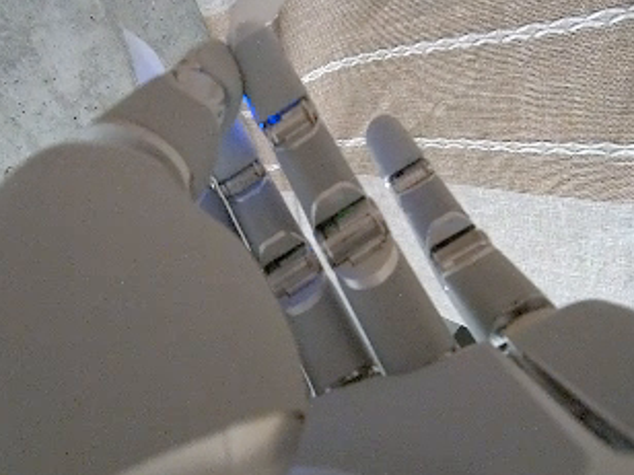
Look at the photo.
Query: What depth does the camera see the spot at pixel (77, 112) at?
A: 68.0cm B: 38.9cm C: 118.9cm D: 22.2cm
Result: A
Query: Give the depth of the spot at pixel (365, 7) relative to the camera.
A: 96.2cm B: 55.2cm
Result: B
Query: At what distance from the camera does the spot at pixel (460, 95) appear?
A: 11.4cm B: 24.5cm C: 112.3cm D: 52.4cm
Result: D
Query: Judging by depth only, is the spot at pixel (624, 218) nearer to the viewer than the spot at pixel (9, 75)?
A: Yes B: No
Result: A
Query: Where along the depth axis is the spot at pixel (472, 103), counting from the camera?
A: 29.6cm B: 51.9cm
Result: B
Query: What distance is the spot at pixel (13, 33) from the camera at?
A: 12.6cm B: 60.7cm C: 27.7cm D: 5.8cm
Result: B
